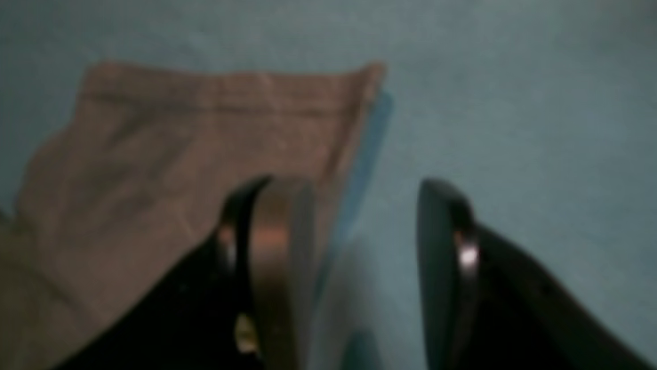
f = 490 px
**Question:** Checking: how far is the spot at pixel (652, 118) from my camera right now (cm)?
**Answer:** 14.8 centimeters

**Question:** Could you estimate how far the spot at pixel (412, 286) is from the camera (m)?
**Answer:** 0.172 meters

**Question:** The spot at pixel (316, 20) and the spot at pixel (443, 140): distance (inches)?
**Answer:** 3.0 inches

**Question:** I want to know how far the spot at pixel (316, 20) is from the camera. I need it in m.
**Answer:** 0.209 meters

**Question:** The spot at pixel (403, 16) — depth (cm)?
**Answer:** 19.2 centimeters

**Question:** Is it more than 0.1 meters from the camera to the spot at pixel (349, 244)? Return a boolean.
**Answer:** true

